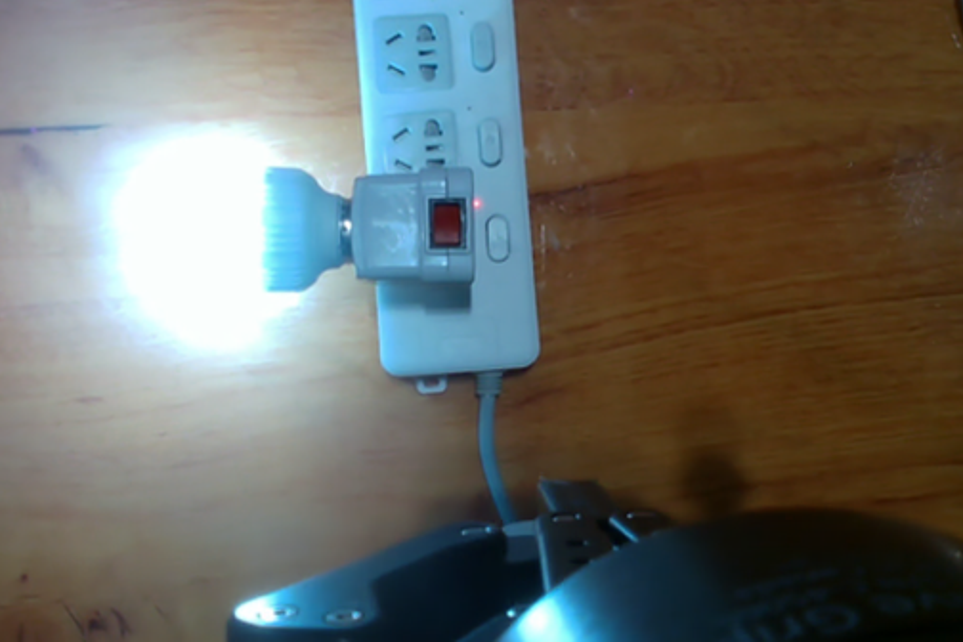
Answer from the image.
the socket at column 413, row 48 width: 3.3 cm
